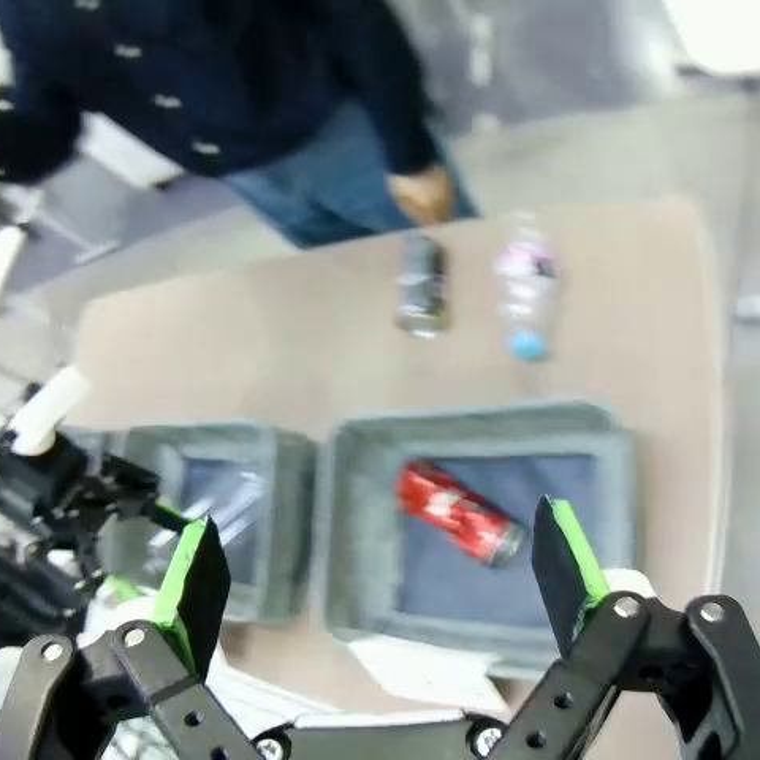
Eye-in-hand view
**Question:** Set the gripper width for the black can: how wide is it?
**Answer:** 5.3 cm

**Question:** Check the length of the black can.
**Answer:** 11.9 cm

